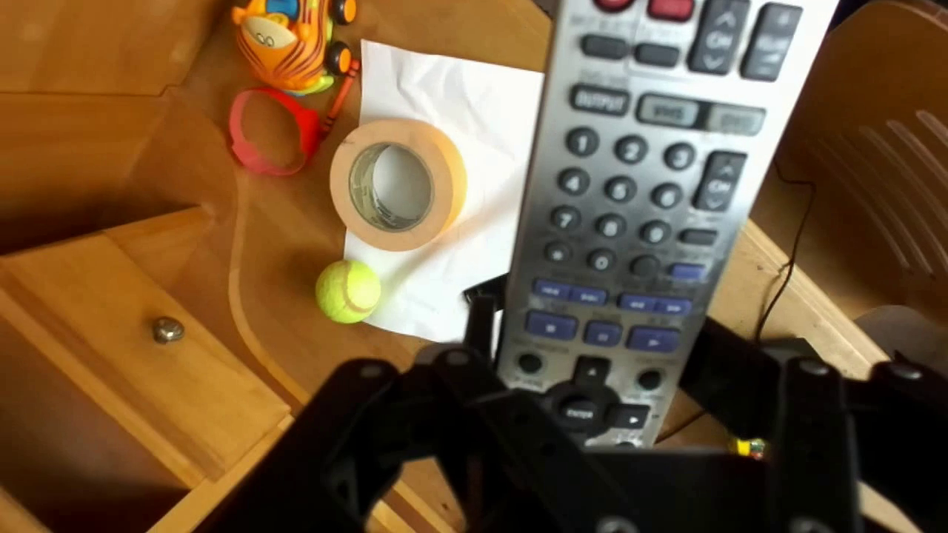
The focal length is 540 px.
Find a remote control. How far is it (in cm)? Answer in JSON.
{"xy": [614, 215], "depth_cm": 12.2}
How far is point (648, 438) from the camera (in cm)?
14.8
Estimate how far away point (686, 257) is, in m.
0.124
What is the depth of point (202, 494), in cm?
34.0
